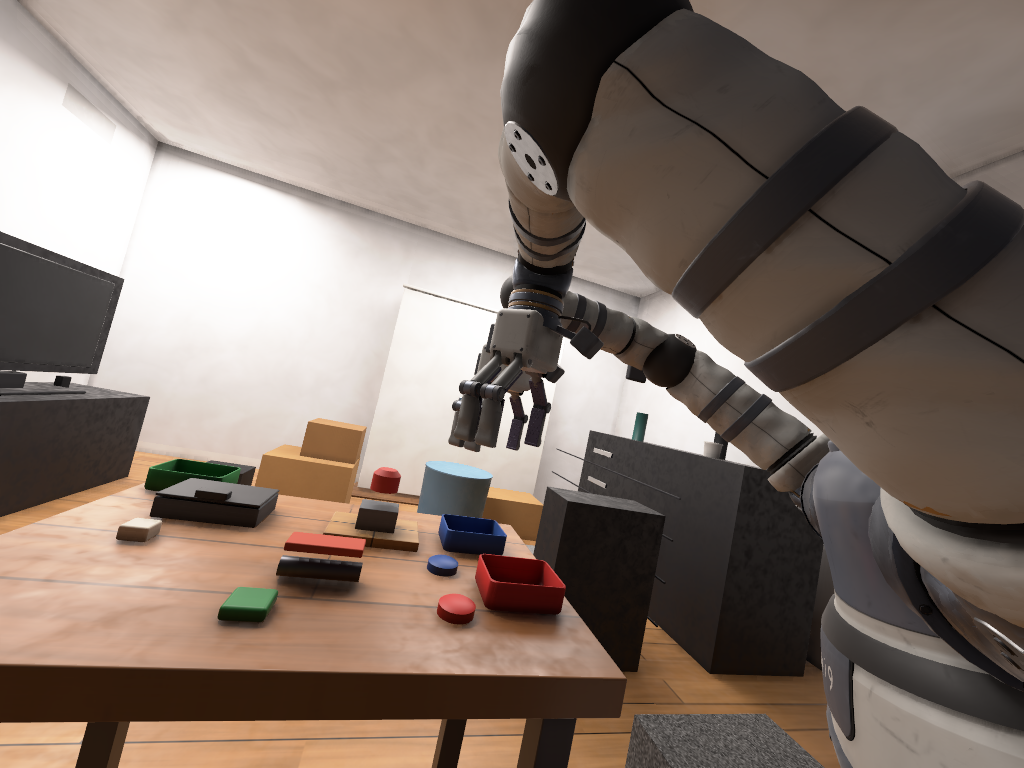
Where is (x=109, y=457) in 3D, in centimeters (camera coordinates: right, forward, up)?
(-261.6, 247.4, -47.8)

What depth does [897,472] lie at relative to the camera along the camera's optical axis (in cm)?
12.7

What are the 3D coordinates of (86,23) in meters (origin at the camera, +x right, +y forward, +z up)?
(-2.468, 2.208, 2.091)

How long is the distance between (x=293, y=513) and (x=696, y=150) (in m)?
0.731

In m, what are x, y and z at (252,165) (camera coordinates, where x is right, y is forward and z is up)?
(-2.351, 3.449, 1.979)

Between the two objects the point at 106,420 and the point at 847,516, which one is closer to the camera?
the point at 847,516

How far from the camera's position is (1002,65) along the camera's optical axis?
4.763 ft

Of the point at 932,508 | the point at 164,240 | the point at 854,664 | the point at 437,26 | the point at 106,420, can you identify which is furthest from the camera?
the point at 164,240

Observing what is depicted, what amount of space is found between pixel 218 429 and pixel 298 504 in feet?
11.840

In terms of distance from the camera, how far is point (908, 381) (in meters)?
0.113

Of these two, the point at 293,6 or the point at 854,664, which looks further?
the point at 293,6

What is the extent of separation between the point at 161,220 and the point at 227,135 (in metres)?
1.036

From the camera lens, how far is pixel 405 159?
286.3cm

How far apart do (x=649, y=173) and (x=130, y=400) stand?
3.547 metres

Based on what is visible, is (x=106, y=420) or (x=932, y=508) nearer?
(x=932, y=508)

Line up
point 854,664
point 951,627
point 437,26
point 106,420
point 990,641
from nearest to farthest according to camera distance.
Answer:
point 990,641, point 951,627, point 854,664, point 437,26, point 106,420

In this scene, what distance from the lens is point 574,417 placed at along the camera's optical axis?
440.9 centimetres

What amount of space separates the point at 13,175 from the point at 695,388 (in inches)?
156.41

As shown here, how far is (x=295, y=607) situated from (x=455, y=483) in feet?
7.315

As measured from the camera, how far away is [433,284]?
157.33 inches

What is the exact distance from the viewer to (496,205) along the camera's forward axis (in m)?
3.239

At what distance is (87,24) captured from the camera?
221.4cm

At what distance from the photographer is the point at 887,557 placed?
0.227 metres
